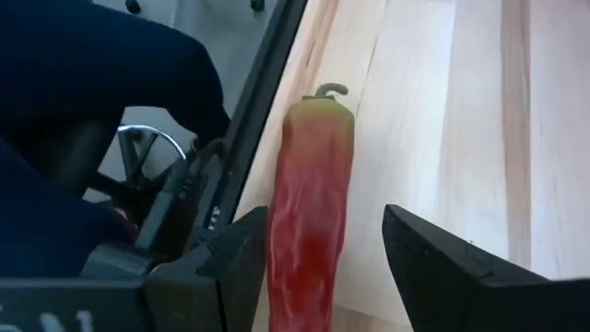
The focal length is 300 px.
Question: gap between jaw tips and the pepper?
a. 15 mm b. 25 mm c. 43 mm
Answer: a

